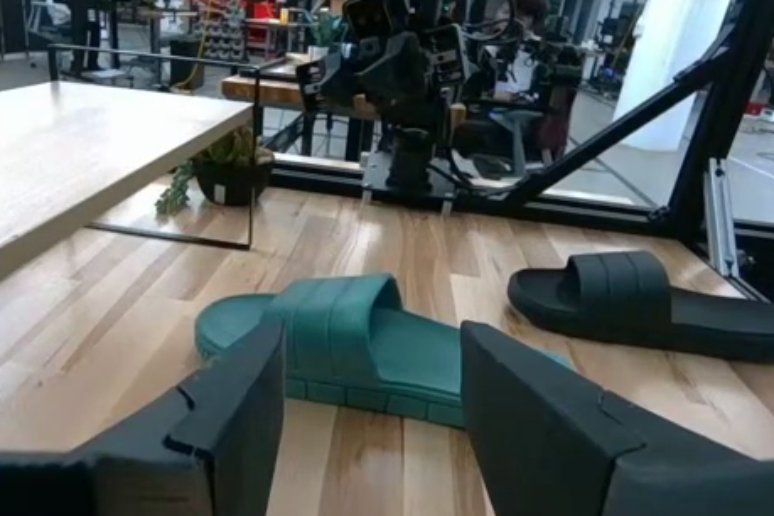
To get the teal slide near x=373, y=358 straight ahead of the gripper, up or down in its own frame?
To aim directly at the teal slide near x=373, y=358, the end effector must shift, in its own frame, down.
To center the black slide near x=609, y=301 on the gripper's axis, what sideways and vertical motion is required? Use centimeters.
Move the gripper 22.3 centimeters to the right and 13.9 centimeters down.
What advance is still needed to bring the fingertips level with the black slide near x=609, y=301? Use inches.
I'd say 12.6 inches.
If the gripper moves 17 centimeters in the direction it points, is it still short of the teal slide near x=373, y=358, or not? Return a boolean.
true
